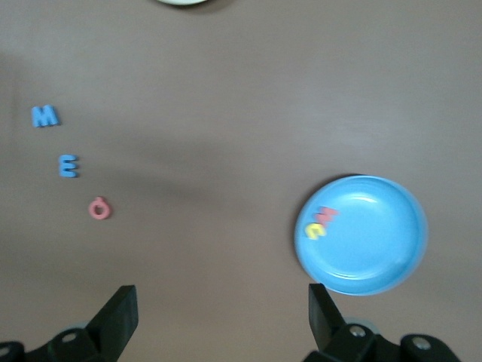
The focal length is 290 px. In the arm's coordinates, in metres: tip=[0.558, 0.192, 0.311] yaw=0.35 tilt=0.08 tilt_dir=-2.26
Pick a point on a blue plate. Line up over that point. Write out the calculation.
Blue plate: at (376, 241)
Going straight down, the gripper lands at: (247, 188)
Gap right in the picture: about 0.210 m
Gap up in the picture: about -0.089 m
Picture right, in the arm's axes = (cos(yaw), sin(yaw)) = (cos(0.35), sin(0.35)) = (0.939, 0.343)
Picture up, in the arm's axes = (-sin(yaw), cos(yaw)) = (-0.343, 0.939)
Move = gap right * picture right + gap up * picture up = 0.210 * (0.939, 0.343) + (-0.089) * (-0.343, 0.939) = (0.228, -0.012) m
New position = tip + move = (0.558, 0.192) + (0.228, -0.012) = (0.786, 0.180) m
Distance to move = sqrt(0.228^2 + (-0.012)^2) = 0.228 m
Lined up already (within 0.02 m)? 0.228 >= 0.02, so no
